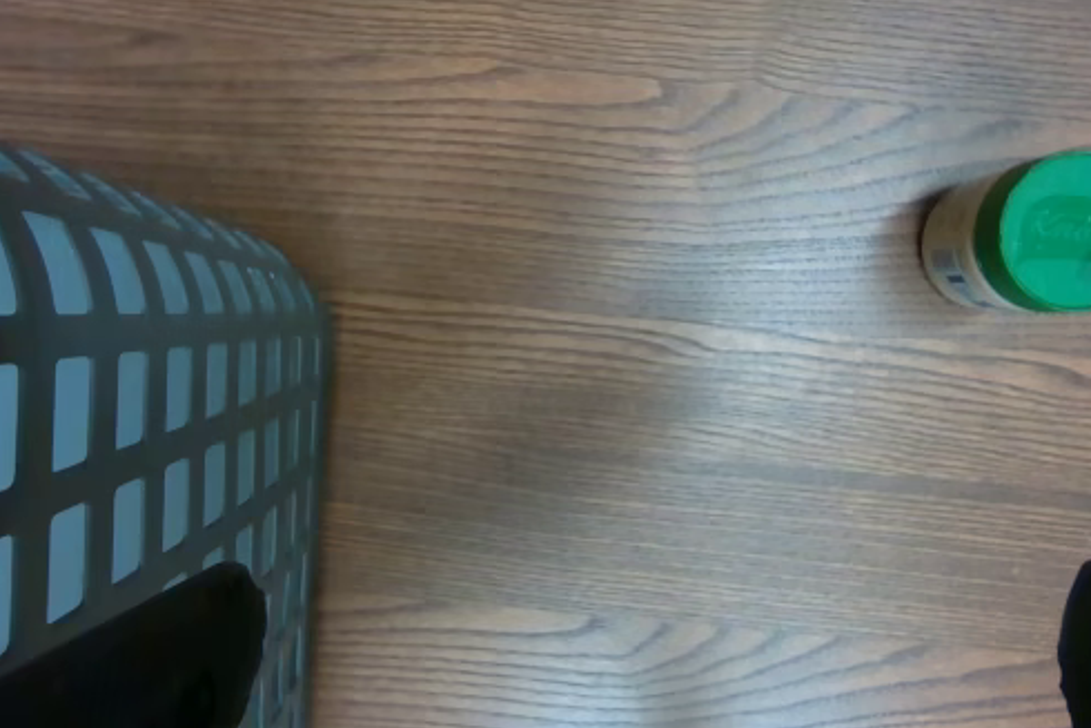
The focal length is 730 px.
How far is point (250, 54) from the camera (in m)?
0.370
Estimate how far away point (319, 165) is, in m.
0.374
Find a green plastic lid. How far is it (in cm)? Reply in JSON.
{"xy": [1067, 221], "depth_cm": 29.3}
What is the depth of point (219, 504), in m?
0.244
